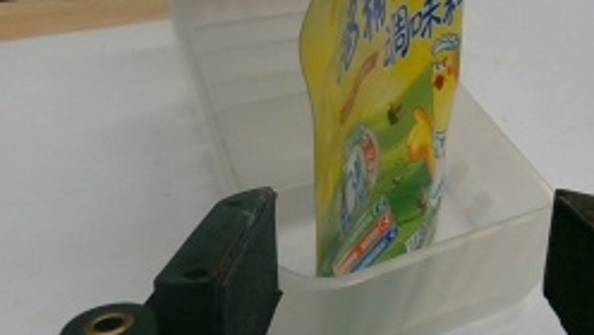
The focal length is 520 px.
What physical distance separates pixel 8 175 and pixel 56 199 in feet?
0.112

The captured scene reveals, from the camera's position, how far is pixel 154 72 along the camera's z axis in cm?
36.9

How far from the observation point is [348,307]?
0.534 feet

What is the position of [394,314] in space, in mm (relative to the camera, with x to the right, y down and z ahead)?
(35, 53, 181)

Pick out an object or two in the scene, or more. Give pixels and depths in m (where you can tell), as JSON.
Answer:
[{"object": "clear plastic tub", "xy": [413, 295]}, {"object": "yellow spouted pouch", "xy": [391, 92], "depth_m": 0.196}]

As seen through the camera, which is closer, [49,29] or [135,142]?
[135,142]

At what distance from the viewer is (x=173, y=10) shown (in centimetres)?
24.9

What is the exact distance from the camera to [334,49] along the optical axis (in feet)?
0.445

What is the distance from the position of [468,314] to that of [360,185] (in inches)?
3.12

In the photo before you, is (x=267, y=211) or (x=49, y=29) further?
(x=49, y=29)

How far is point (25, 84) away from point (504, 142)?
11.65 inches

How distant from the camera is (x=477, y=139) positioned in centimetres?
26.5

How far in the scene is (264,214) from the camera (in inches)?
3.76

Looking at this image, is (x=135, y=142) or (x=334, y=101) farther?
(x=135, y=142)

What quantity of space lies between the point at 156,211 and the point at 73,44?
17.2 centimetres

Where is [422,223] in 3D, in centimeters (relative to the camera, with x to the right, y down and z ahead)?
(5.5, 2.5, 22.1)

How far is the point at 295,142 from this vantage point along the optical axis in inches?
11.49

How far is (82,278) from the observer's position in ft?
0.832
